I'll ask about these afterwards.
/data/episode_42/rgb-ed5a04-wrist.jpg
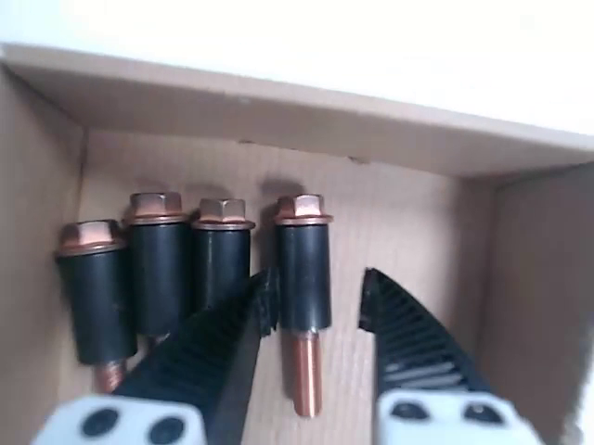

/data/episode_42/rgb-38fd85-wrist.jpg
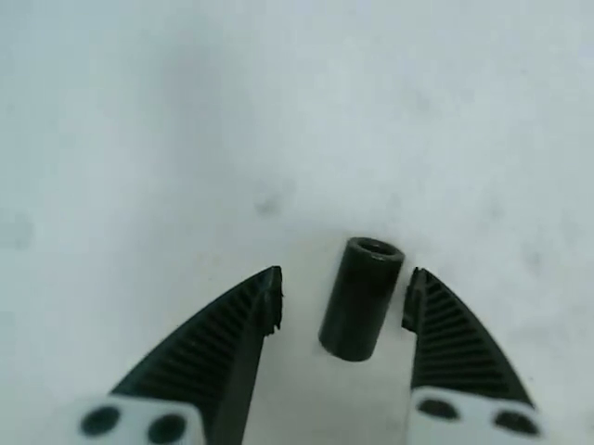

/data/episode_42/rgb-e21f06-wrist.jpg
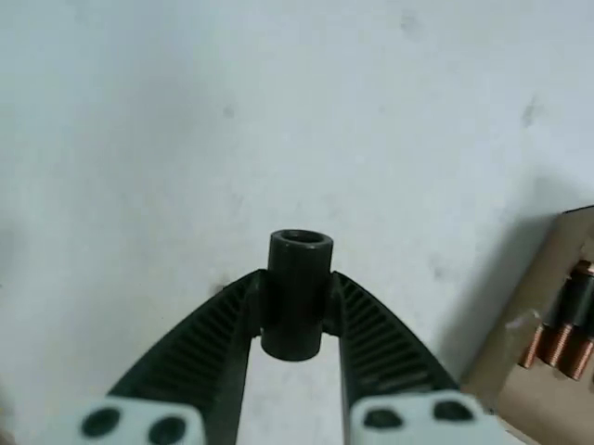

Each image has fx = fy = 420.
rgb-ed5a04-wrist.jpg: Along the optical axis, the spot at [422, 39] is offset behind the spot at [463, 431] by 7.9 centimetres.
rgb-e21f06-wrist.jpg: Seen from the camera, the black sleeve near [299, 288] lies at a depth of 13.1 centimetres.
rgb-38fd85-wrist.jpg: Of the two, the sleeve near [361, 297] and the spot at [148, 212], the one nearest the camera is the sleeve near [361, 297].
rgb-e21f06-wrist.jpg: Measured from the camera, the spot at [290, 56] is 31.5 centimetres away.
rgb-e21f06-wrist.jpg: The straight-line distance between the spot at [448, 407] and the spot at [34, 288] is 30.7 centimetres.
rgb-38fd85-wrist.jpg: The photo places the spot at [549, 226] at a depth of 11.8 centimetres.
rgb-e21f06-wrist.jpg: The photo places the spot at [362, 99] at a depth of 30.9 centimetres.
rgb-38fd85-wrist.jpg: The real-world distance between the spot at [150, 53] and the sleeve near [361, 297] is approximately 12.8 centimetres.
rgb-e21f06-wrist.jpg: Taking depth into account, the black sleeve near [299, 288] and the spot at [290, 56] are 23.3 centimetres apart.
